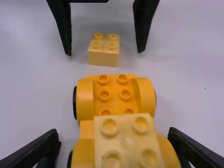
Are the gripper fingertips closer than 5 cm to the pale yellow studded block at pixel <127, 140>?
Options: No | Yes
Yes
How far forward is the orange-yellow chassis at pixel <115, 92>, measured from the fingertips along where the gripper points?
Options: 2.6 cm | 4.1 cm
2.6 cm
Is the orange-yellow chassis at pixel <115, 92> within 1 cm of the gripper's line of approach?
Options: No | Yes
No
